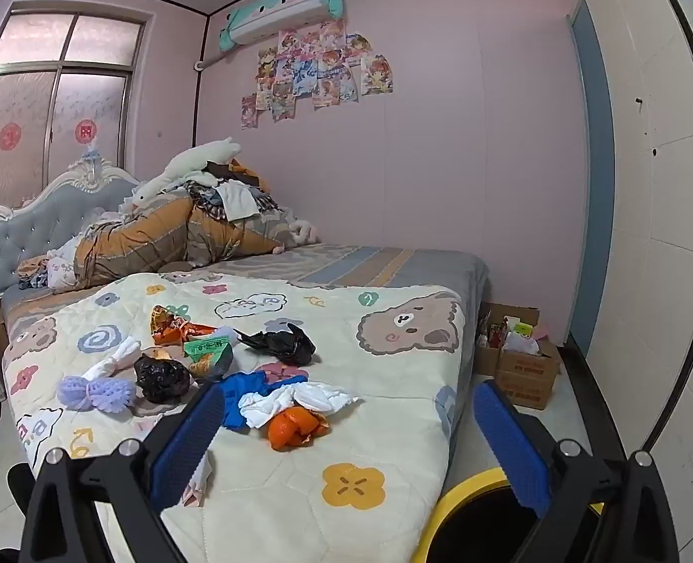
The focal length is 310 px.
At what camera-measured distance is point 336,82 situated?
1.714 m

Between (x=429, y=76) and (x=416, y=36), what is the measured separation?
1.043 feet

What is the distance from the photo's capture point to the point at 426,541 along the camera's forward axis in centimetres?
20.2

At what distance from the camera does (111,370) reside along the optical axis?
0.358m

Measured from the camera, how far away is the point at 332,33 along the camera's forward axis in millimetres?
1614

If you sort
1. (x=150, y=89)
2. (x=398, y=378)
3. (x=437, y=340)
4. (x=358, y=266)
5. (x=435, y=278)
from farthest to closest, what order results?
1. (x=150, y=89)
2. (x=358, y=266)
3. (x=435, y=278)
4. (x=437, y=340)
5. (x=398, y=378)

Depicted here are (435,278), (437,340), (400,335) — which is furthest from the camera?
(435,278)

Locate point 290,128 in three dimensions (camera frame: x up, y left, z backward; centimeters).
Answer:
(107.0, 39.0, -193.8)

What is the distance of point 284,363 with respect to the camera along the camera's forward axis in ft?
1.472

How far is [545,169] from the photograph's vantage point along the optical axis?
1.340m

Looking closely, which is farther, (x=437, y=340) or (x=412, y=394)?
(x=437, y=340)

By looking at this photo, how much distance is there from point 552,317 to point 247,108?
258.8 cm

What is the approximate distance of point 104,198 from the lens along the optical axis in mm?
1554

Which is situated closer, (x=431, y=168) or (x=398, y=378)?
(x=398, y=378)

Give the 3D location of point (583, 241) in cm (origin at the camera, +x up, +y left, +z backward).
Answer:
(24.0, -130.9, -132.4)

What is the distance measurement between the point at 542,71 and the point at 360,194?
139.2cm

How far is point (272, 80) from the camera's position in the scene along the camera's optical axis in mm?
1896

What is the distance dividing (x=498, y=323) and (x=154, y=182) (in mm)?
2172

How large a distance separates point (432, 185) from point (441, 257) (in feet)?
1.464

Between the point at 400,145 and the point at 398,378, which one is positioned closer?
the point at 398,378

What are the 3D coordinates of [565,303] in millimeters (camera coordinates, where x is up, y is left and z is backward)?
(-112, -1268, -1453)

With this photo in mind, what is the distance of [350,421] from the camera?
33.6 centimetres

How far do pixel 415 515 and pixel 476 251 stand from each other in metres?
1.623
